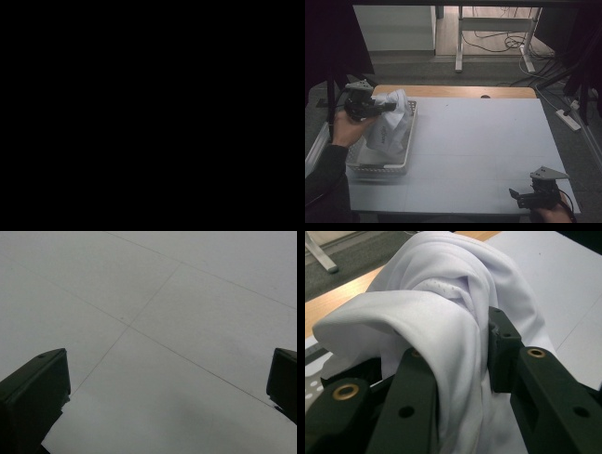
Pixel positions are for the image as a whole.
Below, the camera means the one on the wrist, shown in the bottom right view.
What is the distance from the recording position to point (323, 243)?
1.524 metres

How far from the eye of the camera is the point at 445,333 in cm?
8.1

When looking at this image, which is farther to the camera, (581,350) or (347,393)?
(581,350)

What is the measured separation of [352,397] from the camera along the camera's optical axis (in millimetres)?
60

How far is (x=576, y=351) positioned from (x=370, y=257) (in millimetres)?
1557

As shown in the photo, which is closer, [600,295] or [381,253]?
[600,295]

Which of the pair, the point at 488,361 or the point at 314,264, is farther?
the point at 314,264

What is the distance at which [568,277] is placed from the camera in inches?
18.59

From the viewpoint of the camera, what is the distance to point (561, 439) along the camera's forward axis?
0.051 meters

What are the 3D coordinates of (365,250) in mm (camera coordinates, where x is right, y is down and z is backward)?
(-673, -709, -1535)

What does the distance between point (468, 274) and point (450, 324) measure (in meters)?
0.032

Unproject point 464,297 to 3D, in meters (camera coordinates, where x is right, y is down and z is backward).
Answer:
(0.006, -0.022, -0.098)

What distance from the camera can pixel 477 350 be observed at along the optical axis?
0.091m

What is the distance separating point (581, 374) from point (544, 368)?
32.3 centimetres

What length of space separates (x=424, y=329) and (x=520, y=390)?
4.7 cm

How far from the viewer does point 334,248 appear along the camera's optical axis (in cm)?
150.7

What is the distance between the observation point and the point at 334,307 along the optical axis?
397mm
